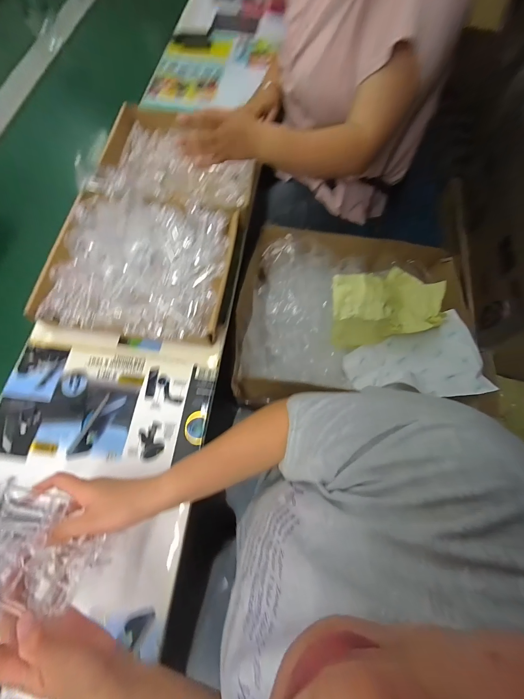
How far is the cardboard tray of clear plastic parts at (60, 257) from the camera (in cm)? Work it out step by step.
Opposite edges: (46, 257), (227, 280)
Real size ≈ 32.3 cm
Size in pixels = √((227 - 46)² + (280 - 257)²) = 182 px
Focal length ≈ 270 px
Depth = focal length · real size / size in pixels = 270 · 32.3 / 182 = 47.9 cm
